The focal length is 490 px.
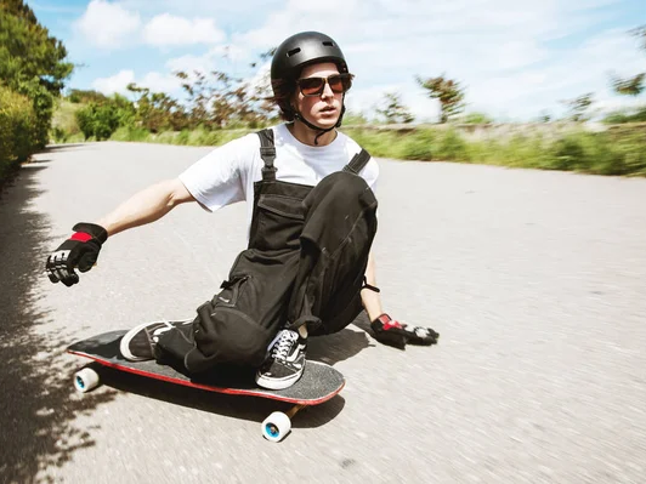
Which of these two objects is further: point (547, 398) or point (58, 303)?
point (58, 303)

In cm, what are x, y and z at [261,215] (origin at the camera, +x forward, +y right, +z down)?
(247, -31, -13)

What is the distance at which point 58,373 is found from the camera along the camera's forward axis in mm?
2566

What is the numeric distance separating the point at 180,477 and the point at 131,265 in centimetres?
307

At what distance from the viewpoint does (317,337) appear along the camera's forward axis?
3.01 metres

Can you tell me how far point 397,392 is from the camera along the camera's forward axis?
2.33 m

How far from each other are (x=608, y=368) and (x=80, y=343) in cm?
269

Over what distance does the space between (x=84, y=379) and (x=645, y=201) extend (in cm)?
597

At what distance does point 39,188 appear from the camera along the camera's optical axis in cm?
1017

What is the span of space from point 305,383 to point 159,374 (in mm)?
684

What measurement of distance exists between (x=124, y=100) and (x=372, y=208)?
6081cm

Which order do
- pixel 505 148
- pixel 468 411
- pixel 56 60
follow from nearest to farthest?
pixel 468 411 < pixel 505 148 < pixel 56 60

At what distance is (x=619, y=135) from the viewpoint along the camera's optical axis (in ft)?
24.6

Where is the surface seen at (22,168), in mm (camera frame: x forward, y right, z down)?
(15893, -9799, -2416)

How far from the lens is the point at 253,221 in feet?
8.20

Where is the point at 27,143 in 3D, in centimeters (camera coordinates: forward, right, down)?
(1737, -1053, -350)

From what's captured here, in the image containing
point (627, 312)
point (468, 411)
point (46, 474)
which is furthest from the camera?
point (627, 312)

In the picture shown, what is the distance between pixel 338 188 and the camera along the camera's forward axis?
229 centimetres

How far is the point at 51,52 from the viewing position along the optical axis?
3773cm

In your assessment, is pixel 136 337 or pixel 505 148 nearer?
pixel 136 337

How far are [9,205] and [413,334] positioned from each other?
26.0ft

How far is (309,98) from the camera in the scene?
2.50 meters

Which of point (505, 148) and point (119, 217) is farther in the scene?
point (505, 148)
